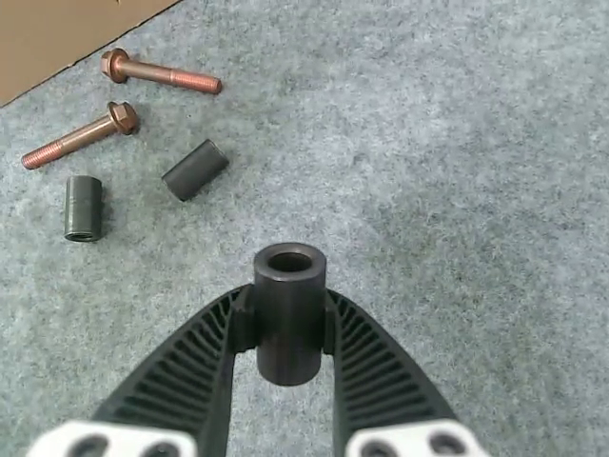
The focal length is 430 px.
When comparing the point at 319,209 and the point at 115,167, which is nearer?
the point at 319,209

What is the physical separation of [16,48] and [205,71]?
11.0 centimetres

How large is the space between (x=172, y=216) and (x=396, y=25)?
0.174 meters

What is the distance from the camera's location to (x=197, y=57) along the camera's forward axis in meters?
0.272

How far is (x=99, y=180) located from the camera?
248mm

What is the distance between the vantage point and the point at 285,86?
257mm

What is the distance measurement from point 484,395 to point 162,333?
16.2 centimetres

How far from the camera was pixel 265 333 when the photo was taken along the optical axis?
11.7 cm

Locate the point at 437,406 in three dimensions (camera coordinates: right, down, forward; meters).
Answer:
(0.023, 0.034, 0.082)

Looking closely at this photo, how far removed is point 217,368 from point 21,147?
256mm

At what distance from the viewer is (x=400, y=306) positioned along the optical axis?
0.213m

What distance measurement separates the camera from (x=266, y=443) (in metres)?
0.204

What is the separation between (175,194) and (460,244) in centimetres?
15.2

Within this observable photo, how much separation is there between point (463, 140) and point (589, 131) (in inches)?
2.49

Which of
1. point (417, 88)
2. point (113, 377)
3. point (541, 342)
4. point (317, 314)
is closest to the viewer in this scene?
point (317, 314)

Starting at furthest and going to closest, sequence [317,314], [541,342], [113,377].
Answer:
1. [113,377]
2. [541,342]
3. [317,314]

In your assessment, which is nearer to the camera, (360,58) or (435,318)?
(435,318)

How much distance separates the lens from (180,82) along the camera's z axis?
26.0 cm

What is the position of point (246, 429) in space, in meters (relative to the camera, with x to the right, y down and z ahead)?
(-0.032, 0.097, 0.207)

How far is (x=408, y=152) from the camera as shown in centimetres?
23.4

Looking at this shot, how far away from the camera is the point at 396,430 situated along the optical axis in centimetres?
7.5

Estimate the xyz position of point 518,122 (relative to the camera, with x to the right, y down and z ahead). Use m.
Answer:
(0.109, -0.057, 0.231)

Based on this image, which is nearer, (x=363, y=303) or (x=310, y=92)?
(x=363, y=303)
